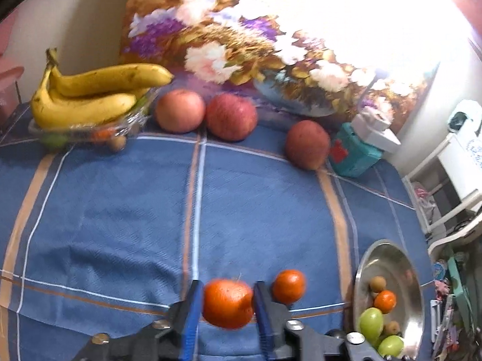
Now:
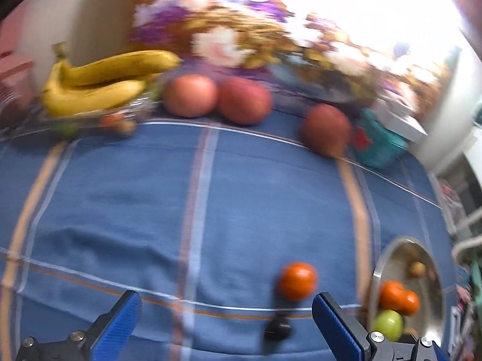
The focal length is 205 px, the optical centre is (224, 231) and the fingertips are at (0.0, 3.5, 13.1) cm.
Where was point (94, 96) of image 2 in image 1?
[86, 109]
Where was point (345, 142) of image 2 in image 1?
[325, 155]
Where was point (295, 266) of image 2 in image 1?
[286, 273]
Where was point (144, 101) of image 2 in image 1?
[137, 116]
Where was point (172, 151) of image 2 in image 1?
[164, 167]
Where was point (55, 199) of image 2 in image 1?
[49, 214]
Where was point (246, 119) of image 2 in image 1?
[232, 135]
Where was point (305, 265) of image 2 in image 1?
[294, 272]
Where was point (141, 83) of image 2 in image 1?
[133, 97]
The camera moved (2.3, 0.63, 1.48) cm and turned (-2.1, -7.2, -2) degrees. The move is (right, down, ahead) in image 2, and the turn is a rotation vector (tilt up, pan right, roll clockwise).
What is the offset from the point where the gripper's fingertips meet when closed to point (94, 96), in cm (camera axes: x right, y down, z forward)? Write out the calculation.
Same point in image 1: (86, 109)
Lens distortion: too large to triangulate
Depth ≈ 17.5 cm
Right of the camera ≈ -16.3 cm
Down from the camera ≈ -16.8 cm
Offset = (right, down, depth) − fingertips = (-16.3, -16.8, 17.5) − (0.0, 3.5, 13.1) = (-16.3, -20.3, 4.4) cm
Between the fingers? no
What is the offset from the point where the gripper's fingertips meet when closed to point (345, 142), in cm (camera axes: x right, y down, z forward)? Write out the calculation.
Same point in image 1: (325, 155)
Lens distortion: too large to triangulate
Depth ≈ 24.4 cm
Right of the camera ≈ 17.8 cm
Down from the camera ≈ -13.2 cm
Offset = (right, down, depth) − fingertips = (17.8, -13.2, 24.4) − (0.0, 3.5, 13.1) = (17.8, -16.7, 11.3) cm
Between the fingers? no
